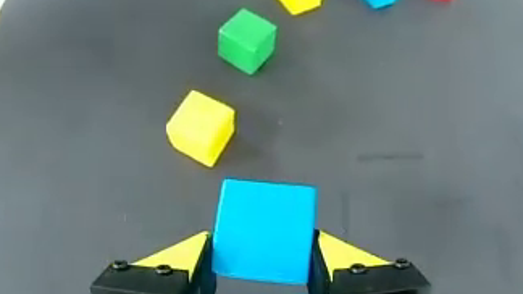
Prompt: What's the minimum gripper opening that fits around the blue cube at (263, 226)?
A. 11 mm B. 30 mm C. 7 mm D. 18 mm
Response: B. 30 mm

